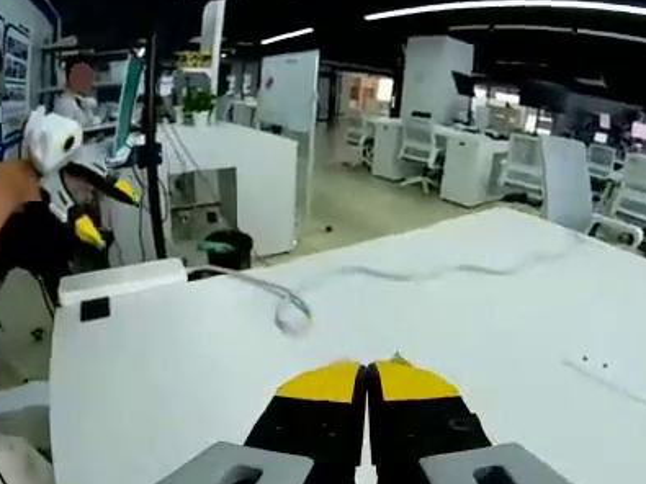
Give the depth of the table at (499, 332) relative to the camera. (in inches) Estimated at 16.8 inches.
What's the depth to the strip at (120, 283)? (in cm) Its depth is about 47.0 centimeters.
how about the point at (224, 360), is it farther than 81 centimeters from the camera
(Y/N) N
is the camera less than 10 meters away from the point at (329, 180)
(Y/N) Y
